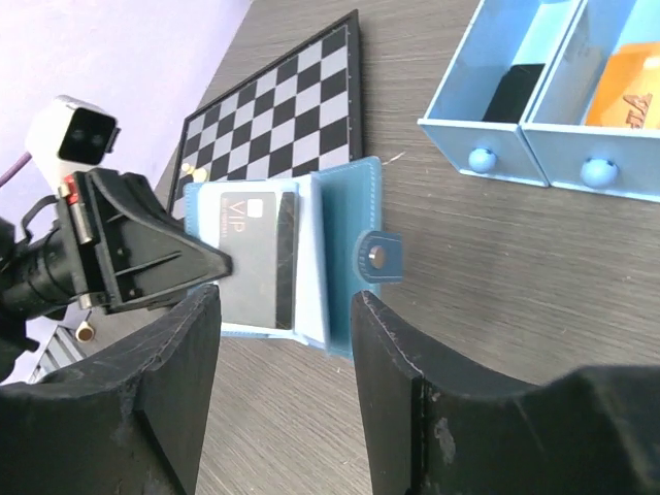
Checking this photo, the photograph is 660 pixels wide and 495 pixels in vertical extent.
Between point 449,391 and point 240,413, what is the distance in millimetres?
395

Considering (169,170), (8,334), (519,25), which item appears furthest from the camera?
(169,170)

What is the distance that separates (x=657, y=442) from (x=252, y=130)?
0.56m

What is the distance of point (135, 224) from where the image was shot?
11.64 inches

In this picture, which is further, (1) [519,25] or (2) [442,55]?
(2) [442,55]

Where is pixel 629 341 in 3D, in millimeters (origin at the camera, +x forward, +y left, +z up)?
(274, -174, -55)

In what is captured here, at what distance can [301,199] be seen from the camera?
0.867 ft

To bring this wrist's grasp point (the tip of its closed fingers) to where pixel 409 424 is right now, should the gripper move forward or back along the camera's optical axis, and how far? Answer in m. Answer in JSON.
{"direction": "back", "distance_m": 0.072}

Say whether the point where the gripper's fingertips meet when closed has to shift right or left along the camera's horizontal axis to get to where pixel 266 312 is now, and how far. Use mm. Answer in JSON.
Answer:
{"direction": "left", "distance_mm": 25}

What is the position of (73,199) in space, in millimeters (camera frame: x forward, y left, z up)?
(287, 174, 33)

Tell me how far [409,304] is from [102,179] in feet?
0.81

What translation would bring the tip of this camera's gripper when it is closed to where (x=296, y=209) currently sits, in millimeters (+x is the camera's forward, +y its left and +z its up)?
(123, 5, 40)

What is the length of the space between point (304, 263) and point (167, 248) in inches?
3.82

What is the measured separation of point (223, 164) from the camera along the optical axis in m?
0.57

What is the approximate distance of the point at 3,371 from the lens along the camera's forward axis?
1.081 feet

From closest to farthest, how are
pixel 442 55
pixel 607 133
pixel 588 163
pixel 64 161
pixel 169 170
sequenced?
pixel 607 133 → pixel 588 163 → pixel 64 161 → pixel 442 55 → pixel 169 170

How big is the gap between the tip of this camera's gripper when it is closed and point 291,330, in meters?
0.13

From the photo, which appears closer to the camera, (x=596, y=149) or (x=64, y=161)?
(x=596, y=149)

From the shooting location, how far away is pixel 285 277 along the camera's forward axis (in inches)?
10.88

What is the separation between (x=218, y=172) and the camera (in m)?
0.56

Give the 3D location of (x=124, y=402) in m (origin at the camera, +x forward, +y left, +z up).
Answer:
(0.062, 0.030, -0.023)

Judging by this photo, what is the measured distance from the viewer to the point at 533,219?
333mm

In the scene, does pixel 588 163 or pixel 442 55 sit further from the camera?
pixel 442 55

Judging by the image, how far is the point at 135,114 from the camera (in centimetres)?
71.7

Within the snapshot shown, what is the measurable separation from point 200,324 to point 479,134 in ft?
0.83

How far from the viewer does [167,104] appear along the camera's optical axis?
75.1cm

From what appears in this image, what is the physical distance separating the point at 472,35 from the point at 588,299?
0.21m
